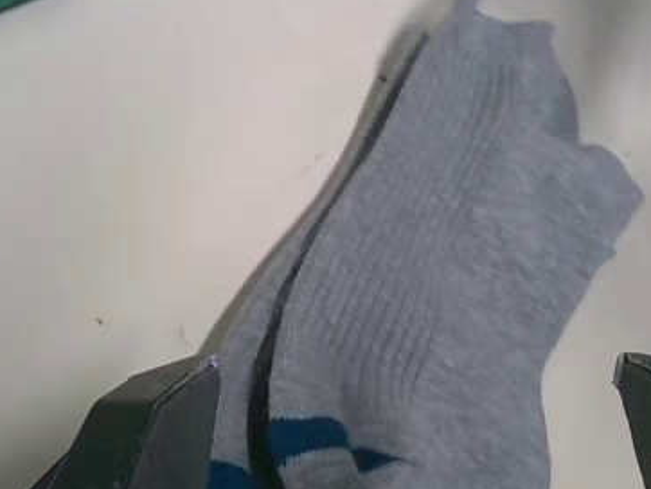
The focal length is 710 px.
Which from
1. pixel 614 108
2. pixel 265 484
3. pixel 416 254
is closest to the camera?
pixel 265 484

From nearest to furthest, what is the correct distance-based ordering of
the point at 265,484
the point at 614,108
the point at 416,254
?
the point at 265,484 → the point at 416,254 → the point at 614,108

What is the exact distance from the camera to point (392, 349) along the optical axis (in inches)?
6.45

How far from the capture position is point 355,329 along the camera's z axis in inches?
6.37

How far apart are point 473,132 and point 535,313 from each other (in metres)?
0.057

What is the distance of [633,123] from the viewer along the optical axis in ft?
1.028

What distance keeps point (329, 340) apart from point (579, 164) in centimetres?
12.2

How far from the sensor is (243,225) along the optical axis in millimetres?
177

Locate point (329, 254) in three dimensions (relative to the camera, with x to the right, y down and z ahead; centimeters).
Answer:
(0.1, 0.3, 16.9)

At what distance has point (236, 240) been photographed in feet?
0.572

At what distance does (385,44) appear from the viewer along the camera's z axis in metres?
0.244

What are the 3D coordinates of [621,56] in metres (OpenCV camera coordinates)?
(0.139, -0.088, 0.334)

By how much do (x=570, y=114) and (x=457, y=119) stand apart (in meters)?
0.057

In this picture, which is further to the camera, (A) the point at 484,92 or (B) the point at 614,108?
(B) the point at 614,108

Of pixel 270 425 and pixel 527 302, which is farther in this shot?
pixel 527 302

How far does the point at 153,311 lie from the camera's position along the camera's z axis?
15.5cm

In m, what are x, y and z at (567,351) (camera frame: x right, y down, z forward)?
(0.077, 0.034, 0.219)

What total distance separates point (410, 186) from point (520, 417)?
68 mm

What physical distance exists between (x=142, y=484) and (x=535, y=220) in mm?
167

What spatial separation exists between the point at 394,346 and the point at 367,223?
33 millimetres

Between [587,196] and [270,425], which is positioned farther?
[587,196]

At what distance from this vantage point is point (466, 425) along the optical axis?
167 mm

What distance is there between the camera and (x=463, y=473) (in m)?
0.160
